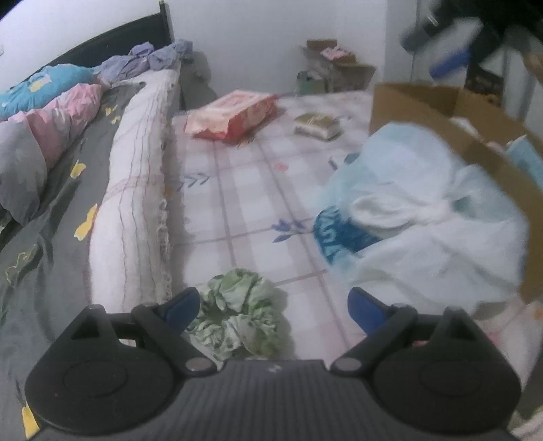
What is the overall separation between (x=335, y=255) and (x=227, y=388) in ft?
0.669

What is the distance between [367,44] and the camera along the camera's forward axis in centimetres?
132.8

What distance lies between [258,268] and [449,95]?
0.531 metres

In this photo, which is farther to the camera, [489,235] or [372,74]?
[372,74]

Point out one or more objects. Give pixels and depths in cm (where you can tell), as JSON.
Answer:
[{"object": "checked mattress", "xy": [238, 189], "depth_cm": 34.4}, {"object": "box", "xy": [417, 101]}]

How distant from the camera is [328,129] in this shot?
41.0 centimetres

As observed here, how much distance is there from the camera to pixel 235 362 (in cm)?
6.1

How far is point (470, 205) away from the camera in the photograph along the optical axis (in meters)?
0.161

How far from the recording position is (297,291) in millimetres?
237

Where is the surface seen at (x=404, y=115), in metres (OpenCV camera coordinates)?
(0.188, -0.172, 0.306)

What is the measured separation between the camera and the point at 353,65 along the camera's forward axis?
1.392 metres

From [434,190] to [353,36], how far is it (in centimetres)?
192.2

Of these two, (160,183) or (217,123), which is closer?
(160,183)

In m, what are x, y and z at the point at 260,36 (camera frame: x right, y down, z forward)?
(-0.111, -1.452, 1.450)

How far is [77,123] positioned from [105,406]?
83.6cm

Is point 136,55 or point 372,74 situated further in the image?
point 372,74

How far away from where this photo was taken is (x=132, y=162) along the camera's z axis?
29.9 cm

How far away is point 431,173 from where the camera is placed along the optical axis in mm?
186
